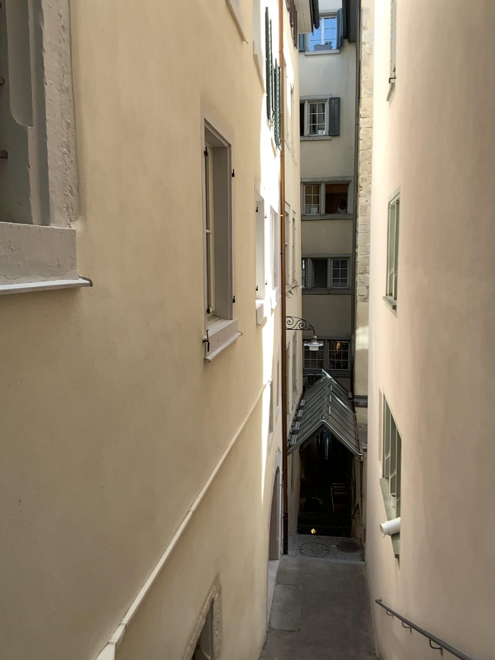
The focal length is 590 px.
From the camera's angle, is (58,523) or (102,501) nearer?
(58,523)

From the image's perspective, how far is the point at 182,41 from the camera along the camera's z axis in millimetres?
3471

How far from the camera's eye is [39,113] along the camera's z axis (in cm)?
186

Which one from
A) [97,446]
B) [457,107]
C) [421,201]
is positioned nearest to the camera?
[97,446]

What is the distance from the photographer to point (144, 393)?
2.87 metres

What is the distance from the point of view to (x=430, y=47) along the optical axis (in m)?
4.08

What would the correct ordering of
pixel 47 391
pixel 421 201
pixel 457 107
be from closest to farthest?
pixel 47 391
pixel 457 107
pixel 421 201

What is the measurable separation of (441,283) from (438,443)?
1.06m

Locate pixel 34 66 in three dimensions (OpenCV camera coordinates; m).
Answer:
(-0.67, -0.83, 1.84)

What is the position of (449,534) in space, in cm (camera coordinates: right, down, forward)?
(119, 121, 347)

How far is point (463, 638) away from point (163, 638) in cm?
164

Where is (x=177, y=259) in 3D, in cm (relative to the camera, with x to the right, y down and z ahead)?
(-41, -42, 343)

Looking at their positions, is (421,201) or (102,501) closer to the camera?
(102,501)

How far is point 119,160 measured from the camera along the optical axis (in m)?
2.48

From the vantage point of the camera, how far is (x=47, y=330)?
1893 millimetres

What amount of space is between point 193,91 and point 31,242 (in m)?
2.42

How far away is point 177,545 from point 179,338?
1.26 metres

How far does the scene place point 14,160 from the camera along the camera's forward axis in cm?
185

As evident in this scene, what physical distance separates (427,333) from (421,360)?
0.28 metres

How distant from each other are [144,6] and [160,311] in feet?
4.82

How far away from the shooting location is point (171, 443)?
11.1 feet

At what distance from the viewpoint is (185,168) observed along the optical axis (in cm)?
364

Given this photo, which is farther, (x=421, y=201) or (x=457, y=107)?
(x=421, y=201)
